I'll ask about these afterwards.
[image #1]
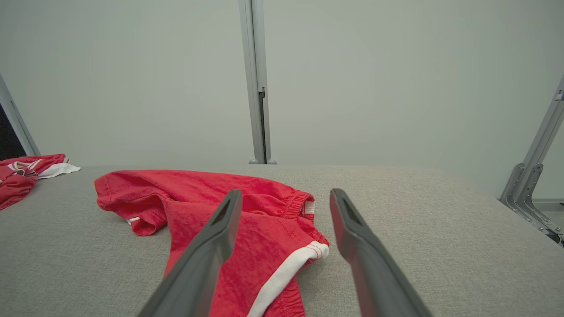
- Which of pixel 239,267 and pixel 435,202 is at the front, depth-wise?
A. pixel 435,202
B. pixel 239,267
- B
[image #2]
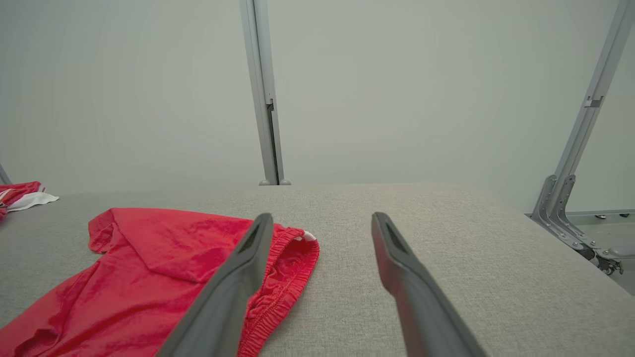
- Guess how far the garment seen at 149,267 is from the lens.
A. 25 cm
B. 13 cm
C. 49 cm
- A
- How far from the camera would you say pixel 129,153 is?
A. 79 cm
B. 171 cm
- A
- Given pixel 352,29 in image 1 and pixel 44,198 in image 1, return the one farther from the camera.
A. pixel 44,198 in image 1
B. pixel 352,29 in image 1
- B
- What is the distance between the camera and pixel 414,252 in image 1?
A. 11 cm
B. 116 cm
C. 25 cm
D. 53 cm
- C
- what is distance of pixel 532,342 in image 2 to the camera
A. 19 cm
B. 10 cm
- A
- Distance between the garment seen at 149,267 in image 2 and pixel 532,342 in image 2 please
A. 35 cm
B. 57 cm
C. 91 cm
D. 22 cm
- A
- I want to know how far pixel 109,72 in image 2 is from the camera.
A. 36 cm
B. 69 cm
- B
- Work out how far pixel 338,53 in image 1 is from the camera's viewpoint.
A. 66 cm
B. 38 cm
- A
